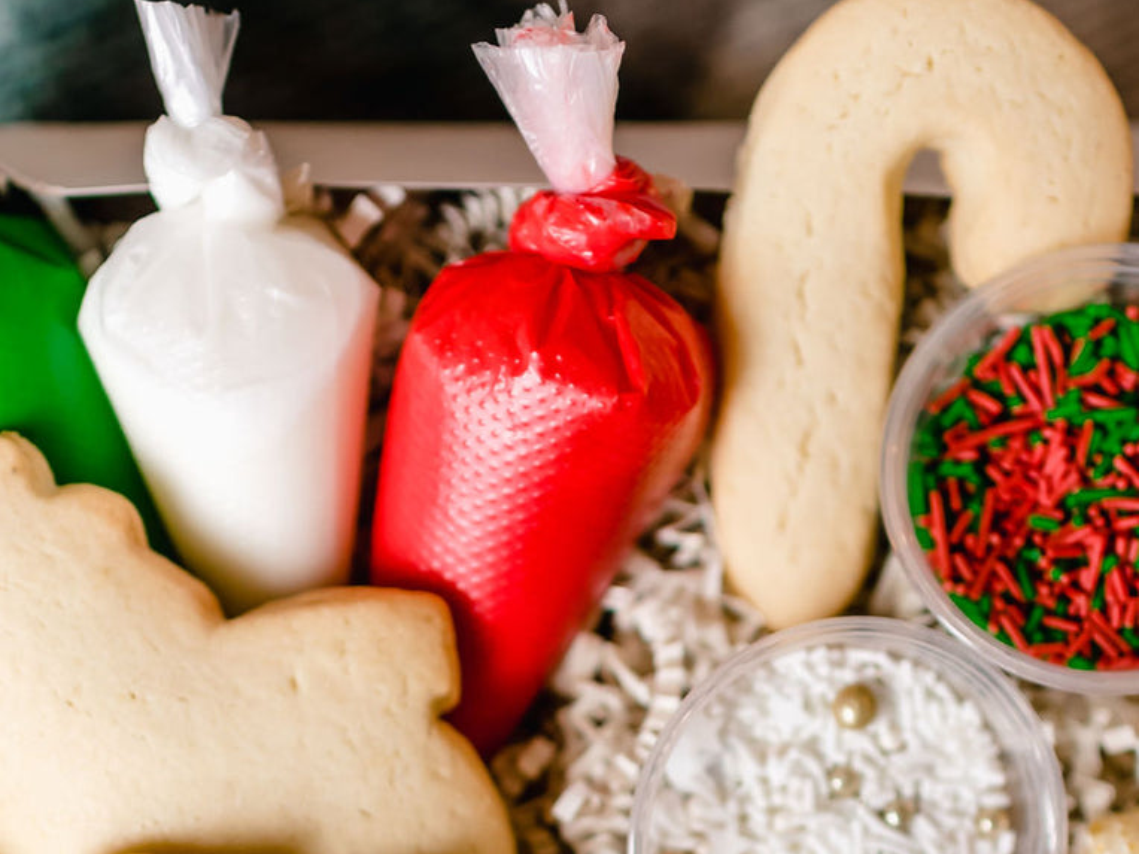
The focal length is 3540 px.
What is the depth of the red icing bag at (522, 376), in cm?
46.6
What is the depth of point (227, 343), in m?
0.466
